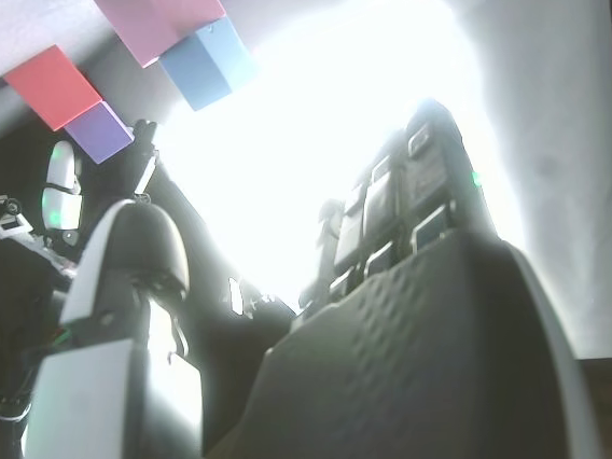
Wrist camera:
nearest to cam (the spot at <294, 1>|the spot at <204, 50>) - the spot at <204, 50>
